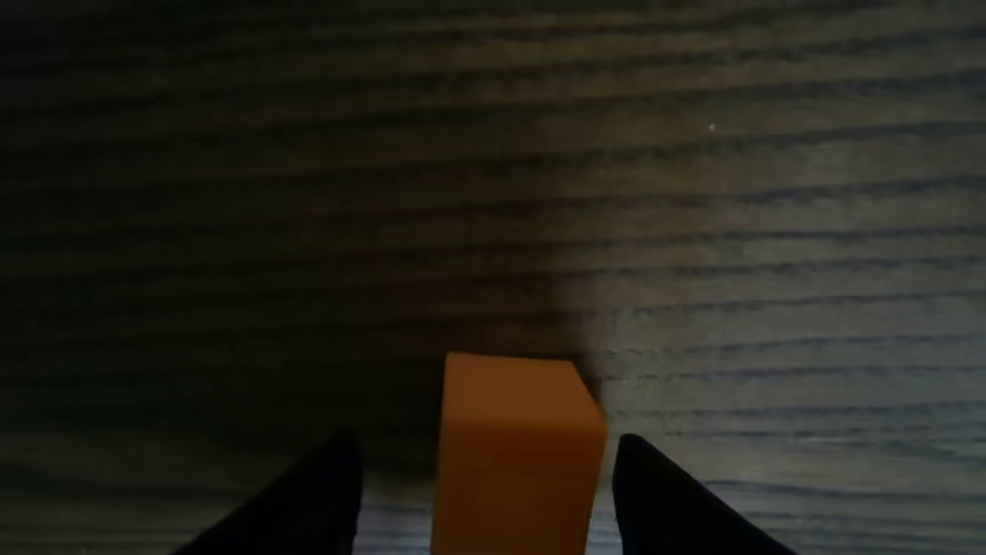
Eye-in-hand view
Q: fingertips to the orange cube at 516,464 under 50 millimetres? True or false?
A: true
